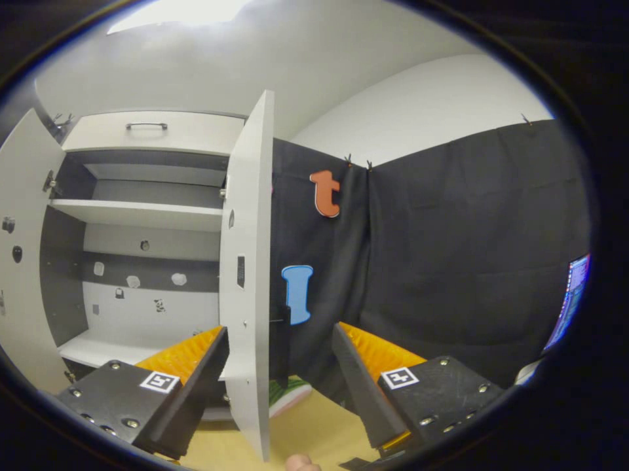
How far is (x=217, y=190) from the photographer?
0.674 m

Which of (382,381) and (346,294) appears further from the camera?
(346,294)

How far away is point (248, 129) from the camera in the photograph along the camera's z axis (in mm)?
311

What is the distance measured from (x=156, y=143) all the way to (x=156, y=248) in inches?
15.00

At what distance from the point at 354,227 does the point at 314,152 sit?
53.1cm

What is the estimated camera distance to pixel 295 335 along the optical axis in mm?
909

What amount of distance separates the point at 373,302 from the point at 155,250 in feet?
3.487

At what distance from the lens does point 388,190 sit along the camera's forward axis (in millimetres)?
1150

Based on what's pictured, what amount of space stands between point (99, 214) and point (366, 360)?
62.6cm

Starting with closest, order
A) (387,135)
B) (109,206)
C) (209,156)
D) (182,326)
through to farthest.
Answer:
(109,206) → (209,156) → (182,326) → (387,135)

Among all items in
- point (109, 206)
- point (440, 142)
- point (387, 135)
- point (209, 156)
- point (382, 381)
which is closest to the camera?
point (382, 381)

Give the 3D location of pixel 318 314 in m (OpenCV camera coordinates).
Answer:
(0.033, 0.446, 0.984)

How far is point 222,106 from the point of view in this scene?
1481 millimetres

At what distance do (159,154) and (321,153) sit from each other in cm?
93.6

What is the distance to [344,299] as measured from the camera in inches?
41.04

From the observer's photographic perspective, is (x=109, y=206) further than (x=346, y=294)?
No

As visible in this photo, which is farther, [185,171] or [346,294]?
[346,294]

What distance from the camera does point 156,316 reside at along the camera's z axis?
19.42 inches

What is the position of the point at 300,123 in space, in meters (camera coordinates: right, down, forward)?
(-0.095, -1.323, 1.894)

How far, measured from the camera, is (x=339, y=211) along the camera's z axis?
1111 mm

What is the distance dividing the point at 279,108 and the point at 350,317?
6.640 feet

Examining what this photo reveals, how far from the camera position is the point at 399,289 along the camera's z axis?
0.982 m

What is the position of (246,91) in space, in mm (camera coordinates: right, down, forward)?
(-520, -1447, 1354)
